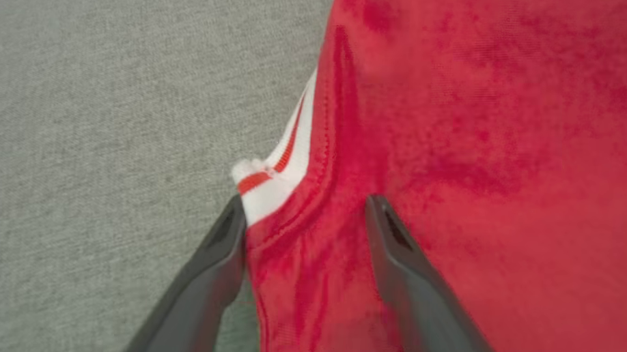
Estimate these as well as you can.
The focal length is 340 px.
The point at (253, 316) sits 3.7 in from the camera.
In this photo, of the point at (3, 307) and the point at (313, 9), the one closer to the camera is the point at (3, 307).
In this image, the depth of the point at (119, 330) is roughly 3.6 in.
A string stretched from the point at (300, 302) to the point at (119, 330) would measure 2.1 in.
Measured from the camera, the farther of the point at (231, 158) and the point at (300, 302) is the point at (231, 158).
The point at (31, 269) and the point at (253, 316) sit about 2.9 in from each other.
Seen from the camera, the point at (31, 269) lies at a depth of 3.9 in.
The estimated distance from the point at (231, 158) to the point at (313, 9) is 3.1 in.
